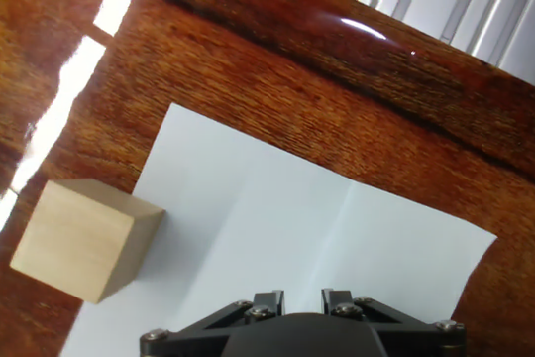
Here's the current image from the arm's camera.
Side to side, the width of the cube is about 7.7 cm.
In the depth comparison of the paper and the cube, the closer one is the cube.
